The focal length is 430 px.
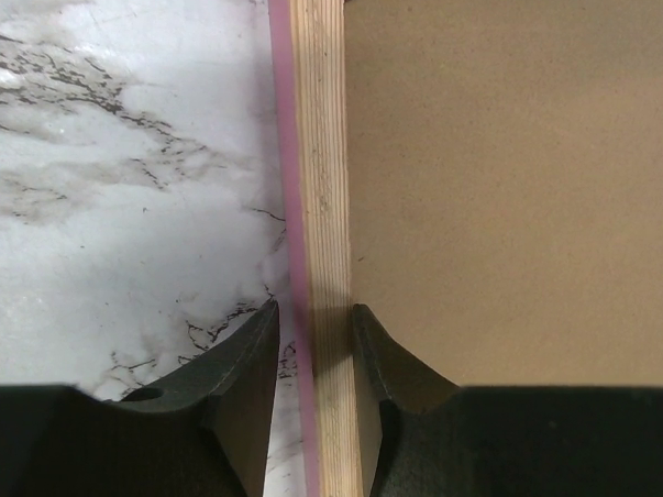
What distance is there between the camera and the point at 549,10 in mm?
149

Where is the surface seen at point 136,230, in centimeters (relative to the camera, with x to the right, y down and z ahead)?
(-5.8, -0.5, 13.0)

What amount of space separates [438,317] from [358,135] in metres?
0.08

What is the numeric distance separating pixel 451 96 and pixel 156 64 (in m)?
0.09

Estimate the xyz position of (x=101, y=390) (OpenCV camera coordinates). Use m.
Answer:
(-0.075, 0.046, 0.139)

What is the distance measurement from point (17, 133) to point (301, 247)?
8.1 centimetres

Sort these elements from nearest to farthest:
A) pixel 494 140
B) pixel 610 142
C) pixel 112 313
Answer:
pixel 112 313 → pixel 494 140 → pixel 610 142

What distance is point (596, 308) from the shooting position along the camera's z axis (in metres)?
0.20

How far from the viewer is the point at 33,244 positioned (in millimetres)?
121

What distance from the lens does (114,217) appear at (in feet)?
0.41

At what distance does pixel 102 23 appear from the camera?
113mm

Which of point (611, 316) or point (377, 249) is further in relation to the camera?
point (611, 316)

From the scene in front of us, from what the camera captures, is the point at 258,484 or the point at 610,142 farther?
the point at 610,142

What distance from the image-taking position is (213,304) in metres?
0.14

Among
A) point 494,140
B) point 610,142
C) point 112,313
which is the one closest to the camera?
point 112,313

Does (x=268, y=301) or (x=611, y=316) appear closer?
(x=268, y=301)

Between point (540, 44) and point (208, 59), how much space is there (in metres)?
0.11

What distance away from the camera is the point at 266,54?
0.13 metres

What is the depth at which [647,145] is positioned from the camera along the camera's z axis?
18.5 centimetres

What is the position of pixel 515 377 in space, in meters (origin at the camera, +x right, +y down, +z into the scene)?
(0.086, 0.060, 0.198)

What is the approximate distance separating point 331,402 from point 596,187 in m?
0.14

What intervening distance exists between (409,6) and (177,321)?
0.12 m

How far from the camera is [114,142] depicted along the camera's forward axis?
0.398ft
